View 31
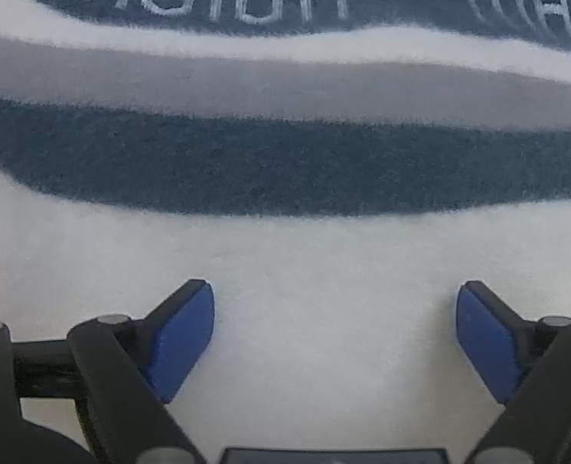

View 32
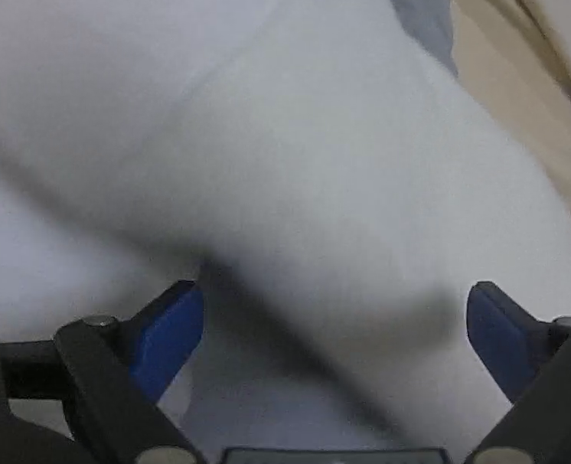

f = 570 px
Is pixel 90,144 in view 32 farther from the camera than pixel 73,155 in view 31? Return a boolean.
false
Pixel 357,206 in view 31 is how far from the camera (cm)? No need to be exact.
17 cm
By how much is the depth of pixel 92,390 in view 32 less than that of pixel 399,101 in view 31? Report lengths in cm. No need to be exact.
11 cm
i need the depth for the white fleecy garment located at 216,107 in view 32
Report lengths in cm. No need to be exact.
14 cm
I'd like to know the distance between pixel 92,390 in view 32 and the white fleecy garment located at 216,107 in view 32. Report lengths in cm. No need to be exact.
8 cm
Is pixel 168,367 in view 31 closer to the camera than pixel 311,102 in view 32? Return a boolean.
true
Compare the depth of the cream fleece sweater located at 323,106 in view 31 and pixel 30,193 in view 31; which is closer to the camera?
pixel 30,193 in view 31
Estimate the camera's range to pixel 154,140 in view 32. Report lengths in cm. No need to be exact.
14 cm
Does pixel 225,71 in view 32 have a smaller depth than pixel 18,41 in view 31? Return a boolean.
true
